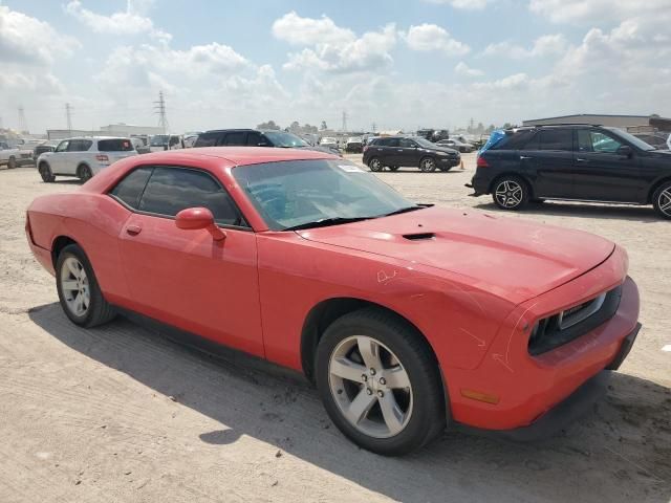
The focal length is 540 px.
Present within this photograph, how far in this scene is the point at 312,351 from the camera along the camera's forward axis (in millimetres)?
3033

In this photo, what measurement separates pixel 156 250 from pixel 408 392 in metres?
1.97

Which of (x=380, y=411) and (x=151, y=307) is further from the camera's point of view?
(x=151, y=307)

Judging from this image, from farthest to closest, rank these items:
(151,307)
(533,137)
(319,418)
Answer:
(533,137)
(151,307)
(319,418)

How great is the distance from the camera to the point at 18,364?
13.1ft

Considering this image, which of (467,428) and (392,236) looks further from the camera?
(392,236)

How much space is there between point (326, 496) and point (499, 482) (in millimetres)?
822

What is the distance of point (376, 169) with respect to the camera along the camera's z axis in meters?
24.0

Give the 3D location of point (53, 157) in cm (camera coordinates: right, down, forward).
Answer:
(-995, -332, 1927)

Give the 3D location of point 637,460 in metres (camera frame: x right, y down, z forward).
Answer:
(1.49, 1.03, 2.68)

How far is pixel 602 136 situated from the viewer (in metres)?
10.0

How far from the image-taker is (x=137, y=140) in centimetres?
2900

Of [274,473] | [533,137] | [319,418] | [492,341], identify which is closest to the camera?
[492,341]

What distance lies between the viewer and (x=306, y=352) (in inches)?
119

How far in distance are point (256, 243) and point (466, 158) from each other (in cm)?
3557

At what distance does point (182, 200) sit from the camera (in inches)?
146

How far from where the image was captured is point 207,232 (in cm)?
336

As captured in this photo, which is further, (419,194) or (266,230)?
(419,194)

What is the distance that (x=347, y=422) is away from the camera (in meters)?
2.87

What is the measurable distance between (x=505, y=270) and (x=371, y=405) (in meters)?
0.96

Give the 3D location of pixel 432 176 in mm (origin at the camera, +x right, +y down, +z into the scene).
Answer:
(3632, -2808, 20406)

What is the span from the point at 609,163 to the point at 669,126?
1800 inches

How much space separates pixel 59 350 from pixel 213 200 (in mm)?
1892
